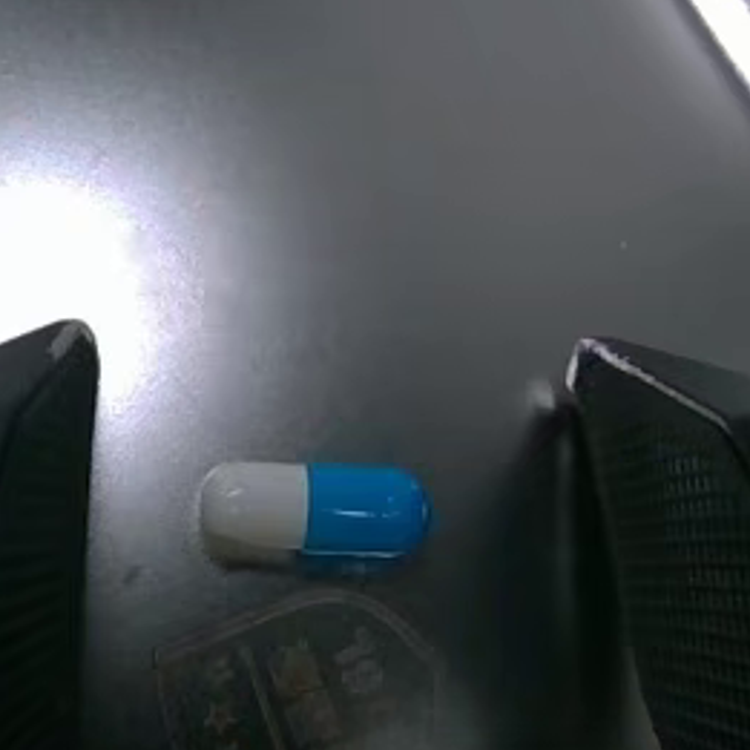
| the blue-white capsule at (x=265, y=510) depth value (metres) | 0.098 |
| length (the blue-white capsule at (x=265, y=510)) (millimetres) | 20 |
